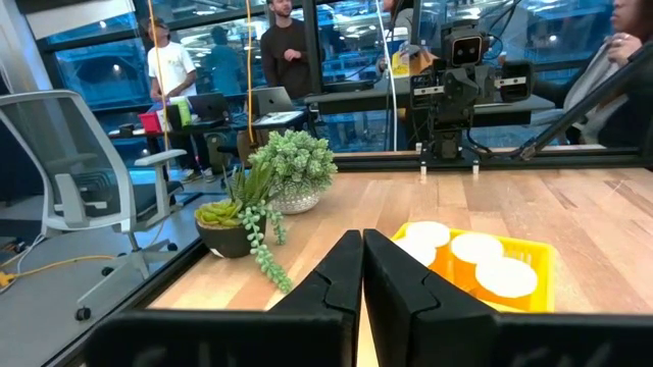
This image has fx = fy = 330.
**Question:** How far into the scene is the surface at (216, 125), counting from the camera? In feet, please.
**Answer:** 7.7ft.

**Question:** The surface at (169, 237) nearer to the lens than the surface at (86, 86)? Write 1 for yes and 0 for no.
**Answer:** 1

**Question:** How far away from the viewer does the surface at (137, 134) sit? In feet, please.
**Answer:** 7.5ft.

